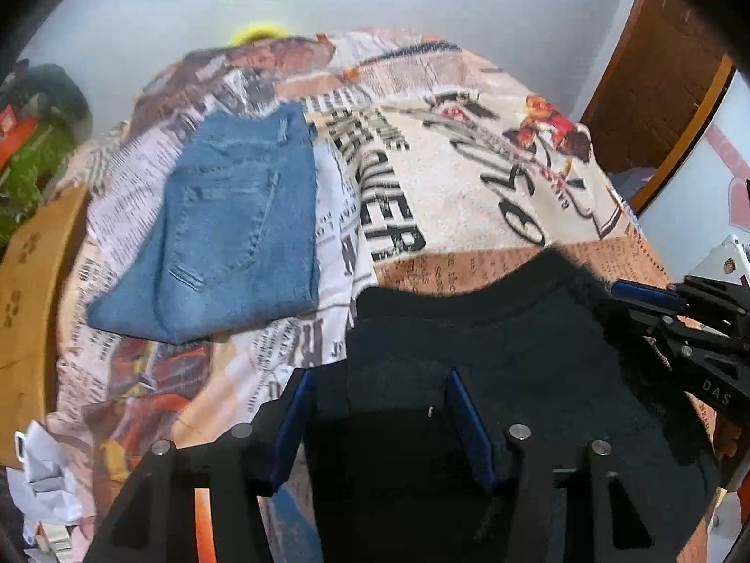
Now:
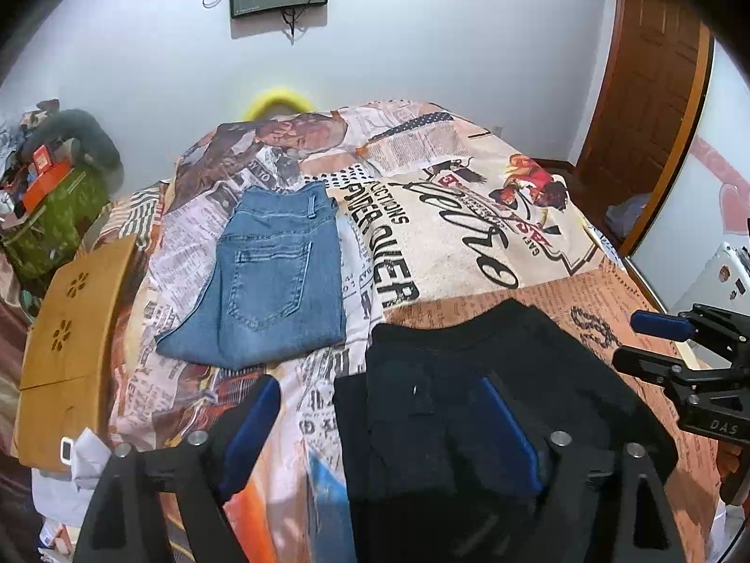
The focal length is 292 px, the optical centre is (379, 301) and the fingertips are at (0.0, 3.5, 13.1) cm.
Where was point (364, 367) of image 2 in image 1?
[343, 347]
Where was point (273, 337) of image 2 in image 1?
[221, 299]
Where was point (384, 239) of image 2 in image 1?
[376, 167]
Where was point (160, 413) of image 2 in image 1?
[90, 408]
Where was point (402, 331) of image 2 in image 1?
[399, 300]
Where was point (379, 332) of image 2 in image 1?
[367, 301]
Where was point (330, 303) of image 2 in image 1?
[298, 251]
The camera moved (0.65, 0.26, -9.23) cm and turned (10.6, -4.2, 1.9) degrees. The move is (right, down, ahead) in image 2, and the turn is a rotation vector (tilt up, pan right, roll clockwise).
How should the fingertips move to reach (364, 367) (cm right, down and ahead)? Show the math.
Match in image 1: (343, 347)
Lens distortion: small
Without the rotation = (343, 347) rotated by (-10.6, 4.2, -1.9) degrees = (366, 405)
Shift in y = 405 - 367 = 38 px
Pixels from centre = 405 - 301 = 104 px
Depth = (focal length × move down - pixels from centre × move ahead) / shift = (292 × 0.26 - 104 × (-9.23)) / 38 = (75.92 - (-959.92)) / 38 = 1035.84 / 38 = 27.3 cm
Right of the camera = (x - centre x) × depth / focal length = (364 - 379) × 27.3 / 292 = -1.4 cm
Down from the camera = (y - centre y) × depth / focal length = (367 - 301) × 27.3 / 292 = 6.2 cm
Offset = (right, down, depth) - fingertips = (-1.4, 6.2, 27.3) - (0.0, 3.5, 13.1) = (-1.4, 2.7, 14.2) cm
Between the fingers? no
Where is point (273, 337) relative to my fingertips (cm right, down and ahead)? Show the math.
Match in image 1: (221, 299)
Lens distortion: too large to triangulate
Depth ≈ 30.5 cm
Right of the camera ≈ -11.6 cm
Down from the camera ≈ 4.0 cm
Offset = (right, down, depth) - fingertips = (-11.6, 4.0, 30.5) - (0.0, 3.5, 13.1) = (-11.6, 0.5, 17.4) cm
Between the fingers? no
